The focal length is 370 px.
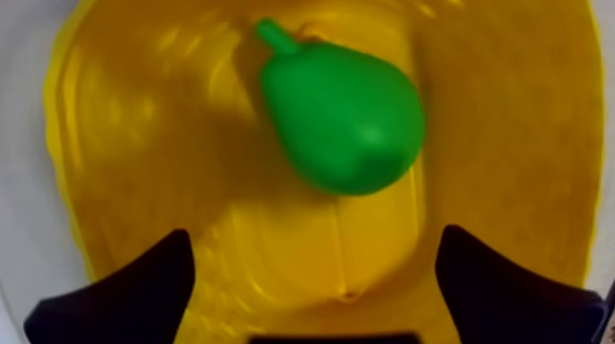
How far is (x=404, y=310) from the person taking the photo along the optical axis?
21.8cm

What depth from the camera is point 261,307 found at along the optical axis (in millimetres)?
234

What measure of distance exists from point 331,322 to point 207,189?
0.382 feet

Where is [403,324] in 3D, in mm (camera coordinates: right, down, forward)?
(60, 96, 212)

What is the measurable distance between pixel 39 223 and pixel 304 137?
0.23 metres

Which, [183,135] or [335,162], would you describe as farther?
[183,135]

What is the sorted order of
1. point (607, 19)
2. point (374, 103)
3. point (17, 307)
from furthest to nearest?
point (17, 307) → point (607, 19) → point (374, 103)

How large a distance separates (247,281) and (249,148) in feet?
0.29

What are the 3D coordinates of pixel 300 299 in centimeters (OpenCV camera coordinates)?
(-0.5, 8.5, 23.5)

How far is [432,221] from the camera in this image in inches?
8.56

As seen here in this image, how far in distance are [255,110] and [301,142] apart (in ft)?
0.19

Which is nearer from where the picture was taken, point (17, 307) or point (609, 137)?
point (609, 137)

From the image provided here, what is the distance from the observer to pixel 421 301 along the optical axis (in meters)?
0.22

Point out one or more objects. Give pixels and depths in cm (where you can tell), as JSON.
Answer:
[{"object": "yellow basket", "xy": [136, 134]}, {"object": "green pear", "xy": [341, 118], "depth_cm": 14.6}]

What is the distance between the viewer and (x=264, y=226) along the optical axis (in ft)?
0.73

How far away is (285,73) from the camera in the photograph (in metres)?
0.15

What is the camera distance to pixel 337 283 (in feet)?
0.76

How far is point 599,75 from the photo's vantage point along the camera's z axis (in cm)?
19.7
